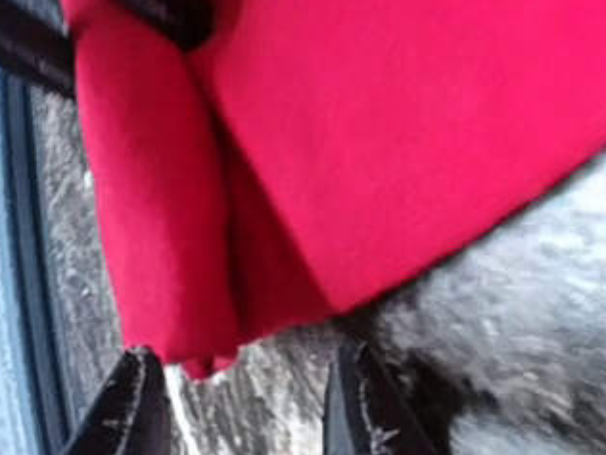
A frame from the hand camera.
Point (35, 123) vs point (536, 260): is the first one nearer the camera? (Y/N)
Answer:
N
hey which is further back, point (557, 183) or point (112, 336)
Answer:
point (112, 336)
the depth at point (46, 0) in centimetres? Just the number.
Answer:
11.4
Estimate how far from the lens point (27, 166) is. Answer in centimetres. Just the number.
Answer:
22.8
Say the depth of point (474, 350). Answer in centimetres. Just the number.
Answer:
8.1
